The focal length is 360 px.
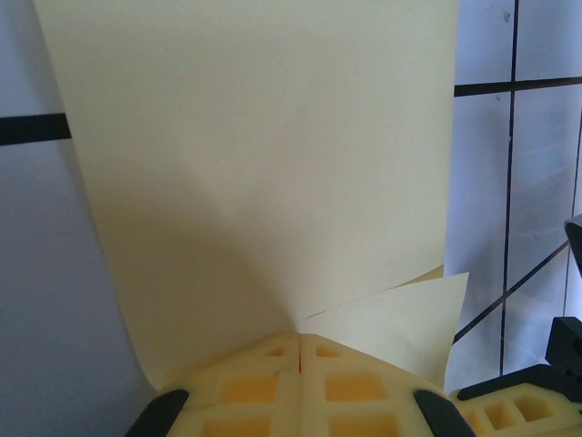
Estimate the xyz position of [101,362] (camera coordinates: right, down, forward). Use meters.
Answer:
(-0.035, 0.026, 0.066)

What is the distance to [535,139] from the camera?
0.176 m

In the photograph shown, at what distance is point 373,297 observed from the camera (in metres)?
0.112

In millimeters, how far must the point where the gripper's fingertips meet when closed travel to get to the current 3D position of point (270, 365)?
21

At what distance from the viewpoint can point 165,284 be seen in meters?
0.071

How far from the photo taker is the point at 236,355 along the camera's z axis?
78mm

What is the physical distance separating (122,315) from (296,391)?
0.035m

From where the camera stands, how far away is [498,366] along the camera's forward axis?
189mm

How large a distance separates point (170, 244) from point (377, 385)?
0.159 ft

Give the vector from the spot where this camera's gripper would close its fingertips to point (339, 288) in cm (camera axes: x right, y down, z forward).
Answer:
(1.3, -1.5, 0.9)

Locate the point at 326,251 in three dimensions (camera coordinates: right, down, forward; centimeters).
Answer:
(1.0, 0.8, 9.7)

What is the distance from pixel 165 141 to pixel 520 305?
0.207 m

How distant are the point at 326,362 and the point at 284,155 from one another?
47mm

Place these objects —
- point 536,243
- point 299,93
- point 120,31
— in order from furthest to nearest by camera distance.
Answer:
point 536,243, point 299,93, point 120,31

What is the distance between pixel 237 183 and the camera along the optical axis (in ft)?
0.256

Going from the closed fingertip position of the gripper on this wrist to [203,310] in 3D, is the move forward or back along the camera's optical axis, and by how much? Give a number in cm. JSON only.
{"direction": "back", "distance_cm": 1.7}

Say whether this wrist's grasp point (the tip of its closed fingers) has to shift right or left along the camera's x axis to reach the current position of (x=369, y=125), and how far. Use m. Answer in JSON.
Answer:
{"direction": "right", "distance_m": 0.021}

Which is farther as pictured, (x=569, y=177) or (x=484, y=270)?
(x=569, y=177)

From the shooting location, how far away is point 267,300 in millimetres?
87

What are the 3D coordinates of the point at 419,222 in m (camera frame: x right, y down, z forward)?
(0.045, 0.001, 0.123)

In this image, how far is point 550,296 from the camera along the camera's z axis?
0.744 feet

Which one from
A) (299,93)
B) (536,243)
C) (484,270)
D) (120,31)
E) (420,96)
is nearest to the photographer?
(120,31)

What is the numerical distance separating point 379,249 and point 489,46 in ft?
0.304

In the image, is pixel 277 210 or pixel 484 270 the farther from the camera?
pixel 484 270

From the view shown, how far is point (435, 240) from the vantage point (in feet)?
0.430

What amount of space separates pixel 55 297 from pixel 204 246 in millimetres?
28

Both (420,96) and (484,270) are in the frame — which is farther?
(484,270)
